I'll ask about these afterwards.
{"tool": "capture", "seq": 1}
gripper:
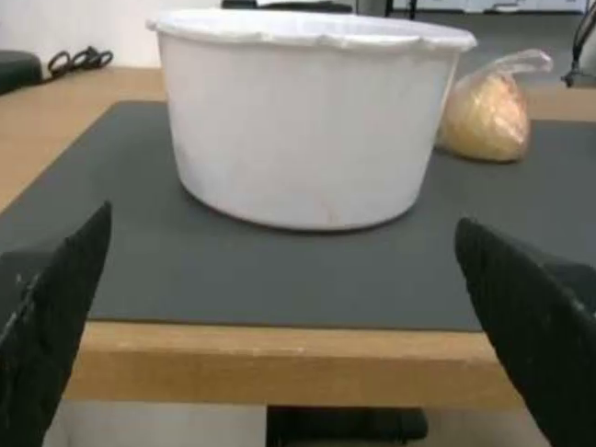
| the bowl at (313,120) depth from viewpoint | 26 cm |
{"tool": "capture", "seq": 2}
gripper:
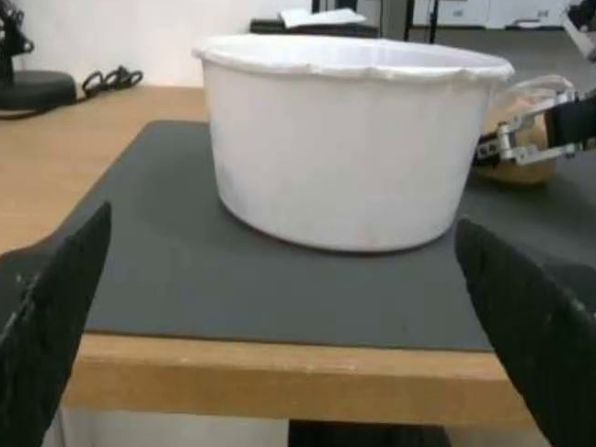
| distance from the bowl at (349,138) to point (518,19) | 303 cm |
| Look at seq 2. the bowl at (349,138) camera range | 27 cm |
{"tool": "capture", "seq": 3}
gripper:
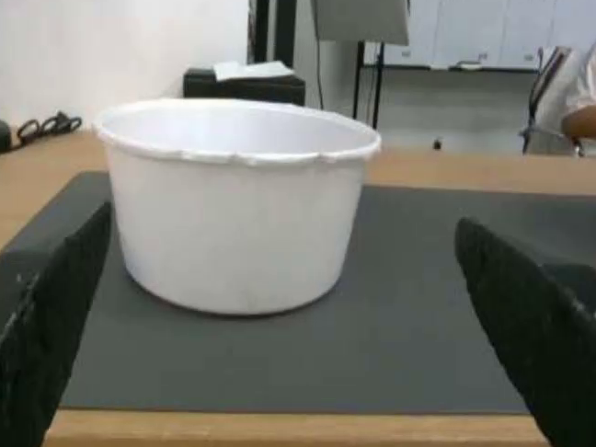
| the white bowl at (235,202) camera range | 29 cm |
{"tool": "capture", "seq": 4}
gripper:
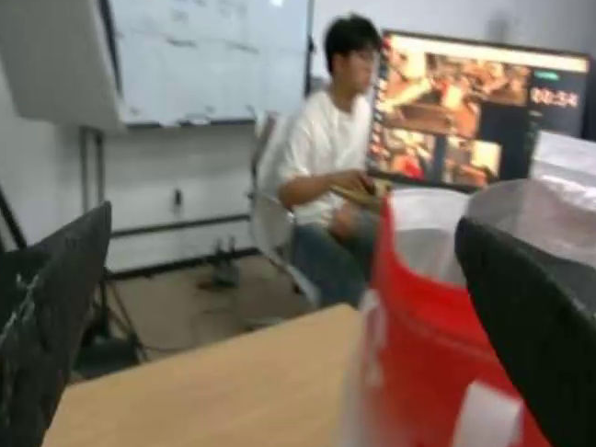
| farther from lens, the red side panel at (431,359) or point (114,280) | Point (114,280) |
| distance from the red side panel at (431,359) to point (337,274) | 164 cm |
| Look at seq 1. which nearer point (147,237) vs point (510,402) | Point (510,402) |
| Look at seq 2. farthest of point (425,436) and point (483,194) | Point (425,436) |
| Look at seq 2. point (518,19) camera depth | 286 cm |
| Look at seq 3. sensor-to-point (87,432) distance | 24 cm |
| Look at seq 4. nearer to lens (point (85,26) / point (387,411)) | Point (387,411) |
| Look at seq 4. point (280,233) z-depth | 215 cm |
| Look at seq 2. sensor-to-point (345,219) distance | 30 cm |
